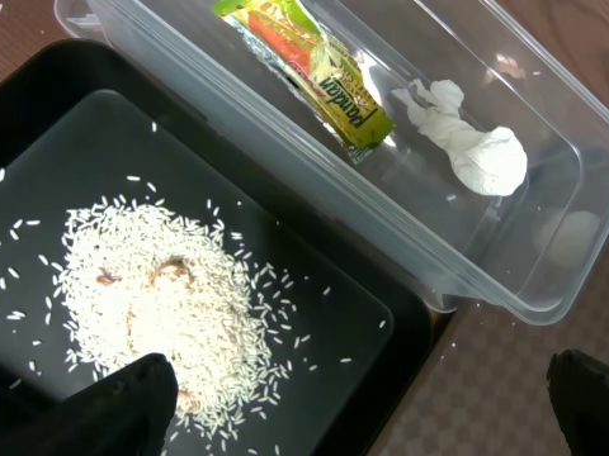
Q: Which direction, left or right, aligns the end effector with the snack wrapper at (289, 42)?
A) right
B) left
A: B
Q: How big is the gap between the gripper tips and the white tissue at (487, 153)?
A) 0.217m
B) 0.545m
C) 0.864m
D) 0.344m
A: A
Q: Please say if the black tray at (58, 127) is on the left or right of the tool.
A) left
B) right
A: A
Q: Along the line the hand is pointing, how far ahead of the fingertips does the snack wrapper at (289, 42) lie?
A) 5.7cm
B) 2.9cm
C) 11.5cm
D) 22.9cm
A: D
